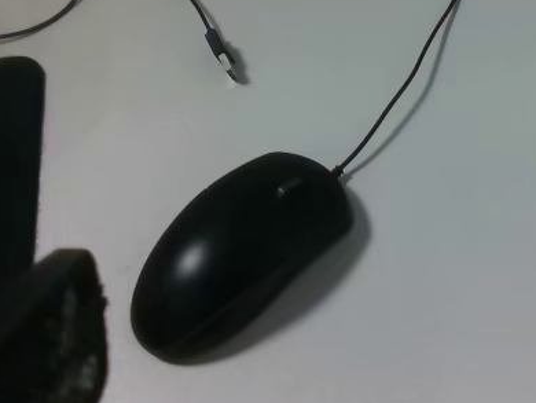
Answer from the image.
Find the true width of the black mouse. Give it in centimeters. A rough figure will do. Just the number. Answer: 6
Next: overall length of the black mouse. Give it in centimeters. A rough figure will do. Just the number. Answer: 11
